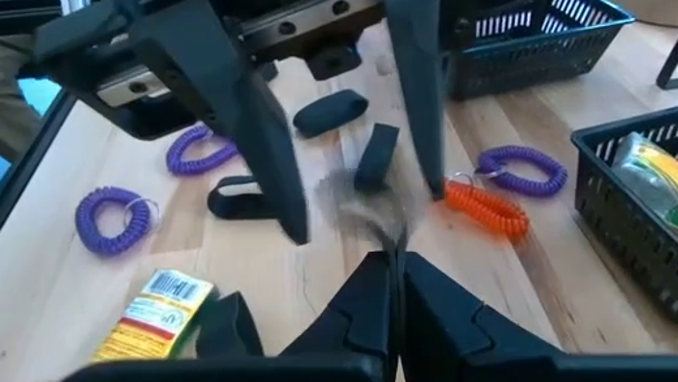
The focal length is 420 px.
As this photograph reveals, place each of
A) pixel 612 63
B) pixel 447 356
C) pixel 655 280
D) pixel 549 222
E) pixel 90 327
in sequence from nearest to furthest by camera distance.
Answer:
1. pixel 447 356
2. pixel 655 280
3. pixel 90 327
4. pixel 549 222
5. pixel 612 63

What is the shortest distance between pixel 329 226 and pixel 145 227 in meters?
0.11

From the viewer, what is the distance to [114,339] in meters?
0.20

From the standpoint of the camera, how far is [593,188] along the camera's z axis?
22.1cm

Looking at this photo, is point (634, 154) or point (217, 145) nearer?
point (634, 154)

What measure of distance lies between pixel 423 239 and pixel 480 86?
0.500 ft

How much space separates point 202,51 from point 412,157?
0.643 feet

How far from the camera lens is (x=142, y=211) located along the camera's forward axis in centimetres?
27.2

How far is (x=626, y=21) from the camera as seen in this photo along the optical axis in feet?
1.02

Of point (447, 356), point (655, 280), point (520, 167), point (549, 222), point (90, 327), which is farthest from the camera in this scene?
point (520, 167)

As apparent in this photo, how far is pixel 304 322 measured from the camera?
0.714 feet

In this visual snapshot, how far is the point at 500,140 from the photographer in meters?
0.31

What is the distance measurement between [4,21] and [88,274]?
0.41 meters

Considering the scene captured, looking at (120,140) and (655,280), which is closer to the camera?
(655,280)

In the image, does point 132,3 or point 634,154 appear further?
point 634,154

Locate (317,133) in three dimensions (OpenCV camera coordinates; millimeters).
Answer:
(-16, -44, 324)

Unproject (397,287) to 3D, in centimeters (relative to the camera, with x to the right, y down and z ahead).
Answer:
(1.2, 2.0, 8.8)

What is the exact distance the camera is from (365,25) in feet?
0.51

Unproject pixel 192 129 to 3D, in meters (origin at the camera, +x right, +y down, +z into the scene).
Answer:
(-0.111, -0.047, 0.328)

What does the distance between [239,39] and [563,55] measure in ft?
0.93

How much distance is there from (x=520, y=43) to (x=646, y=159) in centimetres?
13.7

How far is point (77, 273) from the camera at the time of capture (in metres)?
0.25

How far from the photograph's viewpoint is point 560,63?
0.33 metres
